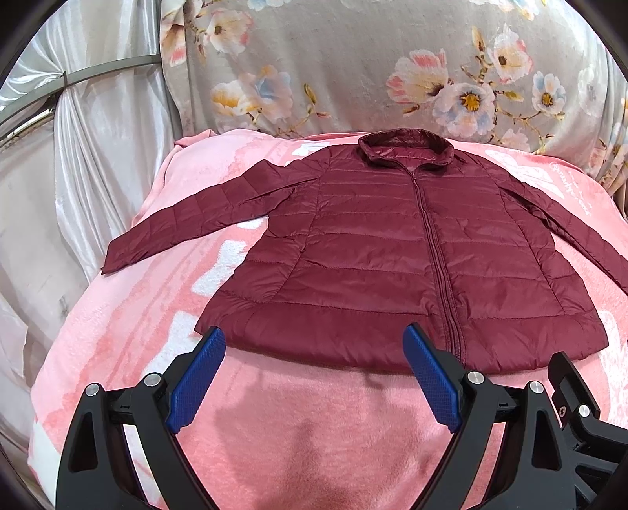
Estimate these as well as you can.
Prompt: Range to the spot at (x=280, y=361)?
Response: roughly 0.217 m

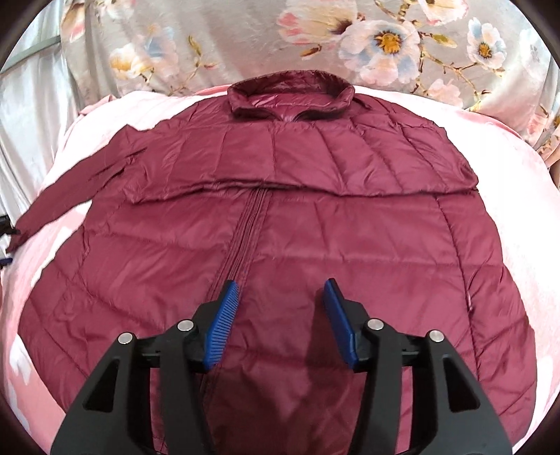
Prompt: Range to the spot at (x=290, y=175)?
Response: roughly 0.188 m

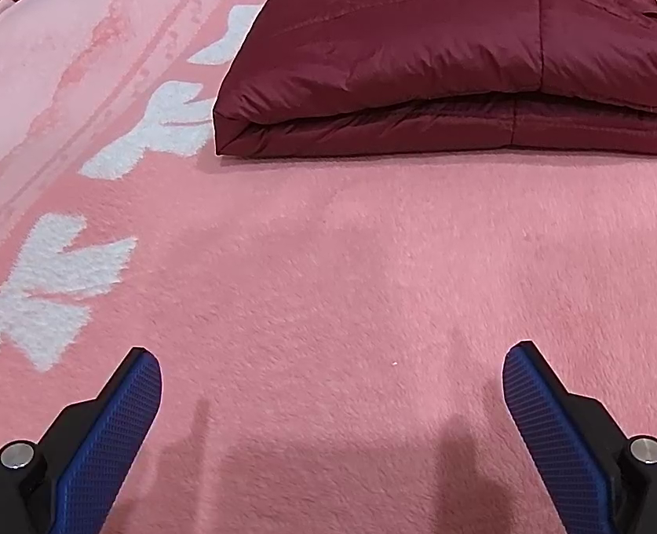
Prompt: Range to the spot at (x=217, y=487)?
Response: roughly 0.133 m

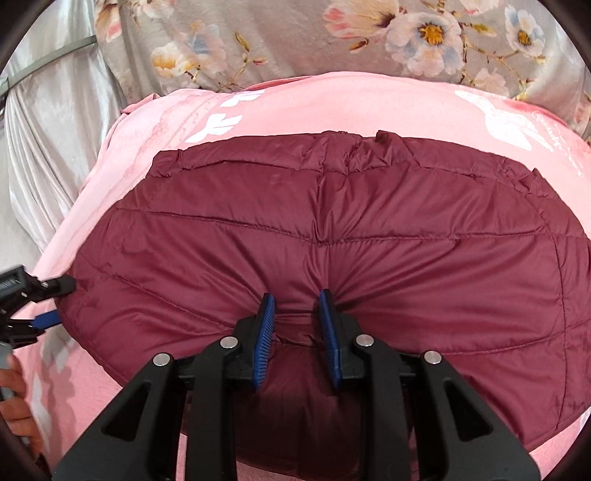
Prompt: Range to the spot at (x=334, y=353)?
Response: roughly 0.073 m

